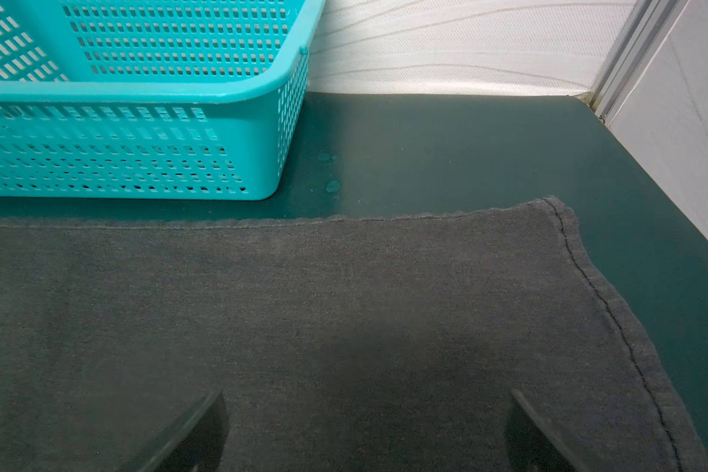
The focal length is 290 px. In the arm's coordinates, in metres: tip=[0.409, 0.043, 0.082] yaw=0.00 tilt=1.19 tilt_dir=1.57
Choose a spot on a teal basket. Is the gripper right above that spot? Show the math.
Teal basket: at (115, 97)
Where the gripper would land: (353, 454)
Error right in the image ≈ -0.131 m
Error up in the image ≈ 0.134 m
Image right, in the arm's axes = (cos(yaw), sin(yaw)) = (cos(0.00), sin(0.00)) = (1.000, 0.000)
Image up, in the arm's axes = (-sin(yaw), cos(yaw)) = (0.000, 1.000)
Move = error right × image right + error up × image up = -0.131 × (1.000, 0.000) + 0.134 × (0.000, 1.000) = (-0.131, 0.134) m
New position = tip + move = (0.409, 0.043) + (-0.131, 0.134) = (0.278, 0.177) m
Distance to move = √((-0.131)² + 0.134²) = 0.187 m
Lined up (within 0.02 m)? 0.187 ≥ 0.02, so no
